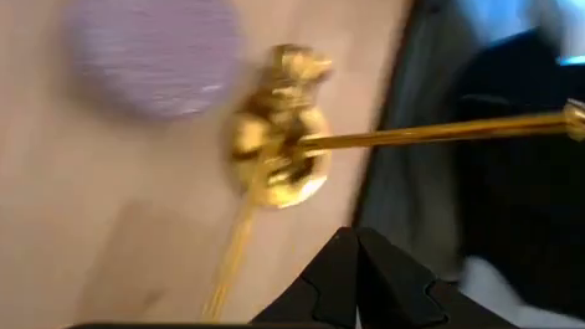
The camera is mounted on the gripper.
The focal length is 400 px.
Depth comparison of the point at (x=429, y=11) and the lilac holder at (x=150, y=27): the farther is the point at (x=429, y=11).
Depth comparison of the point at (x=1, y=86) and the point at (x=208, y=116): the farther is the point at (x=208, y=116).
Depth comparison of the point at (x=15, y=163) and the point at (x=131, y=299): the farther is the point at (x=131, y=299).
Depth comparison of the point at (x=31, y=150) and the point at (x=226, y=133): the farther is the point at (x=226, y=133).
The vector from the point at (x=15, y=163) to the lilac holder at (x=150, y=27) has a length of 72mm.
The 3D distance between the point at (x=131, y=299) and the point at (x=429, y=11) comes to 313mm.
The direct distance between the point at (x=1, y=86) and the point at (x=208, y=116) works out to 85mm.
